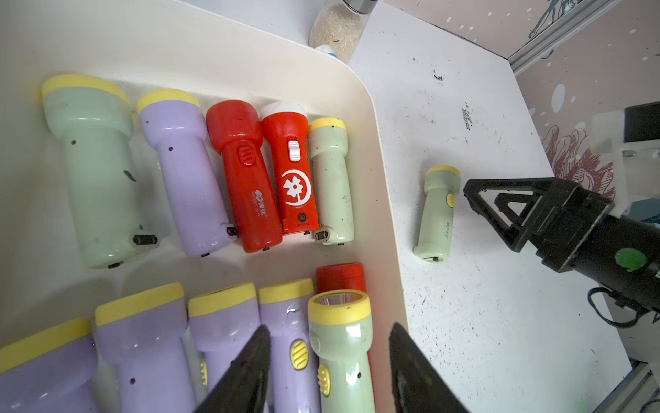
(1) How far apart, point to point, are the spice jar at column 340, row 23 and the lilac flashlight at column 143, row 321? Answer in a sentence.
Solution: Measured point to point, the spice jar at column 340, row 23 and the lilac flashlight at column 143, row 321 are 32.5 centimeters apart.
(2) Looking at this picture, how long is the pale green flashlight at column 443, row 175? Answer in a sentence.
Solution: The maximum extent of the pale green flashlight at column 443, row 175 is roughly 12.3 centimeters.
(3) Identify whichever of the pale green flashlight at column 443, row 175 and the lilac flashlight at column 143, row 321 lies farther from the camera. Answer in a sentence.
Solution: Of the pale green flashlight at column 443, row 175 and the lilac flashlight at column 143, row 321, the one with the larger depth is the pale green flashlight.
